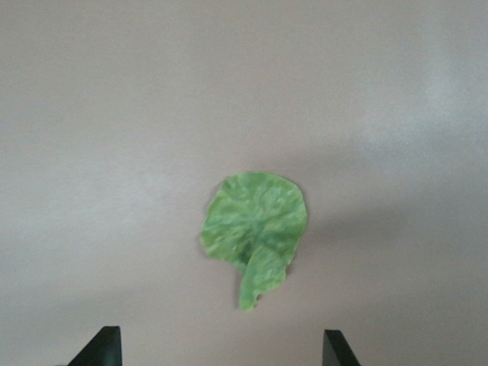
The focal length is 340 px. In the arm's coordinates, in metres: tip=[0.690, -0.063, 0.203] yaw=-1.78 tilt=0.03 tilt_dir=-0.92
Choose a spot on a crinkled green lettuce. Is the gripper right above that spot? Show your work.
Crinkled green lettuce: at (254, 225)
Spot straight below the gripper: (231, 261)
Error right in the image: about 0.025 m
Error up in the image: about 0.039 m
Image right, in the arm's axes = (cos(yaw), sin(yaw)) = (cos(-1.78), sin(-1.78)) = (-0.208, -0.978)
Image up, in the arm's axes = (-sin(yaw), cos(yaw)) = (0.978, -0.208)
Move = error right * image right + error up * image up = 0.025 * (-0.208, -0.978) + 0.039 * (0.978, -0.208) = (0.033, -0.033) m
New position = tip + move = (0.690, -0.063) + (0.033, -0.033) = (0.723, -0.096) m
Distance to move = sqrt(0.033^2 + (-0.033)^2) = 0.047 m
Lined up (within 0.02 m)? 0.047 >= 0.02, so no
